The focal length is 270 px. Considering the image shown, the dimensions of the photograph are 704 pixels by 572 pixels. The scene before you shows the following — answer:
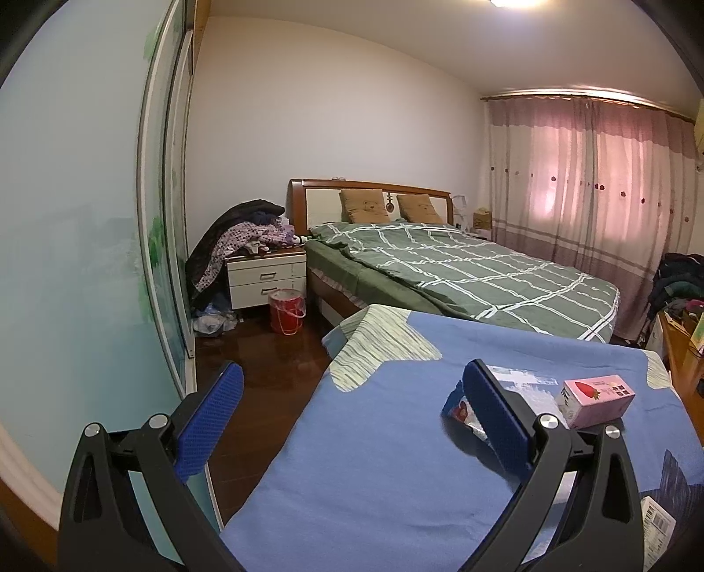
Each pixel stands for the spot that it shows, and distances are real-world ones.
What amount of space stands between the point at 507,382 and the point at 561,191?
3.130 meters

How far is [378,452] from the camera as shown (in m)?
0.205

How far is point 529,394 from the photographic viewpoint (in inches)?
10.09

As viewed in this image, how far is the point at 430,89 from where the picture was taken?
235.7cm

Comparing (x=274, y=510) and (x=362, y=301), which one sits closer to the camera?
(x=274, y=510)

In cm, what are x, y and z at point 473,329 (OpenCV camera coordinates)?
(18.7, 6.0, 37.7)

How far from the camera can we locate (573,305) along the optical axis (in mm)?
996

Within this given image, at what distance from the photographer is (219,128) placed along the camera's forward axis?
165.0 centimetres

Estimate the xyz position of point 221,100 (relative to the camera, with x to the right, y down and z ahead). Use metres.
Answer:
(-1.009, -1.499, 1.571)

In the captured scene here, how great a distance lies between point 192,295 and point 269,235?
70.2 cm

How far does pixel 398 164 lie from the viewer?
2.496 metres

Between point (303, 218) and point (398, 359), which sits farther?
point (303, 218)

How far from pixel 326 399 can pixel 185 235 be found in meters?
2.021

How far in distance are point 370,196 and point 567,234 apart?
2223 mm

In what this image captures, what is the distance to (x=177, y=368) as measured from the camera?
1.023 meters

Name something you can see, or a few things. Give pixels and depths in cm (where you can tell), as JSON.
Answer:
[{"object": "small red bucket", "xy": [287, 310], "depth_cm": 177.9}, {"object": "pink carton", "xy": [594, 401]}, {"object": "crumpled wrapper", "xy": [460, 407], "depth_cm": 22.8}, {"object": "green checked cover", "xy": [462, 273], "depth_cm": 139.2}]

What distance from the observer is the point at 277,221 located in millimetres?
1910

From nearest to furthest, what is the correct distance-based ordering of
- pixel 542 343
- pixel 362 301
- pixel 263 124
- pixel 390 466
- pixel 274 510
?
1. pixel 274 510
2. pixel 390 466
3. pixel 542 343
4. pixel 362 301
5. pixel 263 124
